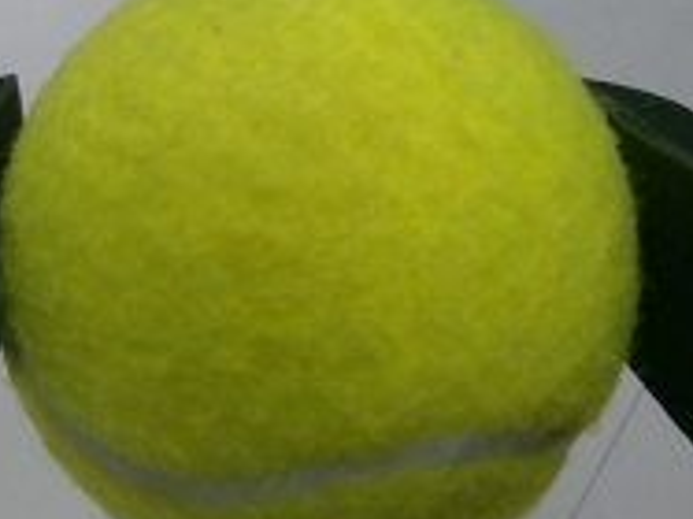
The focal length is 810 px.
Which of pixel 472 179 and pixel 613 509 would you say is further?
pixel 613 509

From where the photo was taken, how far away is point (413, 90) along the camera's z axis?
0.241 ft

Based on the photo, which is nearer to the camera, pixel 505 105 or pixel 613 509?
pixel 505 105

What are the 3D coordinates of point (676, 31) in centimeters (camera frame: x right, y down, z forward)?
(13.5, -9.5, 34.6)

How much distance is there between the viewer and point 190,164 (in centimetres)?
7.1

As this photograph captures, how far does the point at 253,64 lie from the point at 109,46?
17 millimetres

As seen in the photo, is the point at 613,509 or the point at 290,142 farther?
the point at 613,509

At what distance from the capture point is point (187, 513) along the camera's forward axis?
0.079 meters

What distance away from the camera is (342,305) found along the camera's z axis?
71 mm

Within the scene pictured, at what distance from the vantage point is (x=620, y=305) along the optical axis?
0.087 meters

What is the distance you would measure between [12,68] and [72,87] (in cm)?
21.1

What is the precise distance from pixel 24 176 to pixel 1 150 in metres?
0.018

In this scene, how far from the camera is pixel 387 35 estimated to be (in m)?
0.075

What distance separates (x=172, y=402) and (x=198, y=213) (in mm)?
18

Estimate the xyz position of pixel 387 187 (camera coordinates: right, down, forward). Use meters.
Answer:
(0.003, -0.006, 0.071)

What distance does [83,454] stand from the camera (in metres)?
0.082

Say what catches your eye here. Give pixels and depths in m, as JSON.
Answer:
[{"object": "ball", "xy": [316, 261], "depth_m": 0.070}]

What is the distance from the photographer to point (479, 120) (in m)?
0.075
